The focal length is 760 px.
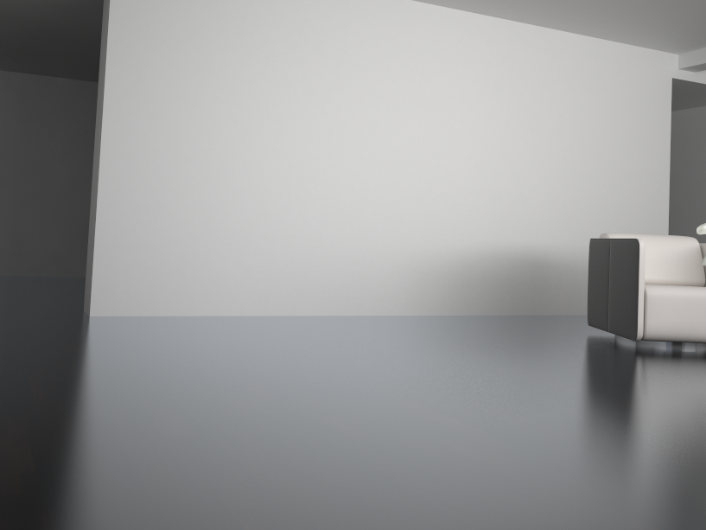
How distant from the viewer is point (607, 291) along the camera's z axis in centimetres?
502

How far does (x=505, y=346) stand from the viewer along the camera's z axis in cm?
447

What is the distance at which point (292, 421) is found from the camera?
2427mm

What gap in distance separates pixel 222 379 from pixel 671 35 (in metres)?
5.47

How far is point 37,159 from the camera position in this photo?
333 inches

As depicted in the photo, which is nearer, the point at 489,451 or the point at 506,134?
the point at 489,451

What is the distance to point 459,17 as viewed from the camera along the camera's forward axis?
241 inches

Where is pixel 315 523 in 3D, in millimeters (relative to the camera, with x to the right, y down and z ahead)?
(-75, 519, 1588)

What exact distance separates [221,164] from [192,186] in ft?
0.85

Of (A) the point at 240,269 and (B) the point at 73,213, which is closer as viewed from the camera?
(A) the point at 240,269

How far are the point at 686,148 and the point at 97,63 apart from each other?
6618mm

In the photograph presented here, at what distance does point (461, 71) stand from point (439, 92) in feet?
0.96

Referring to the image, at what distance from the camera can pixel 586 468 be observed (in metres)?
2.08

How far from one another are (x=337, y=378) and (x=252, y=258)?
94.1 inches

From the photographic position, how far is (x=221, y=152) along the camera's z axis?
530 centimetres

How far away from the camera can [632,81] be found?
275 inches

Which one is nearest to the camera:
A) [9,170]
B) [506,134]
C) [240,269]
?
[240,269]

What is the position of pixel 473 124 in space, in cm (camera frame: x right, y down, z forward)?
(99, -116, 622)

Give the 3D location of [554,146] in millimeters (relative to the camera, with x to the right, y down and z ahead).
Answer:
(1761, -1036, 6605)

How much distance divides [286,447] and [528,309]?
4.73m

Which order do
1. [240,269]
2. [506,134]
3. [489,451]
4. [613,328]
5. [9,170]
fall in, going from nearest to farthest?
1. [489,451]
2. [613,328]
3. [240,269]
4. [506,134]
5. [9,170]

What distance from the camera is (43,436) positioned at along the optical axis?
2.12 metres
